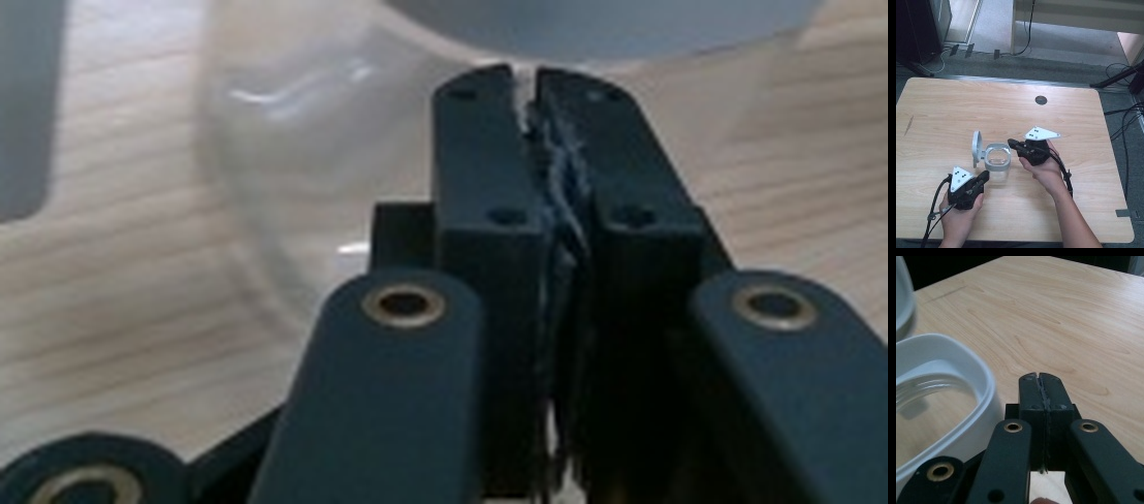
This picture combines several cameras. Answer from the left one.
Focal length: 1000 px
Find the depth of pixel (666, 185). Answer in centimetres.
Roughly 8.9cm.
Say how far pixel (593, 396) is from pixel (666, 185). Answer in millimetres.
Somewhere around 20mm.
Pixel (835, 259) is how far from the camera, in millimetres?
Roughly 198mm from the viewpoint.
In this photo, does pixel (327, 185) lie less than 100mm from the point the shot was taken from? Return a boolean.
false
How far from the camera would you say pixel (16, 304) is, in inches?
That's 5.8in.
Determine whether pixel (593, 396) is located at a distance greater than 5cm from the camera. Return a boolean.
true
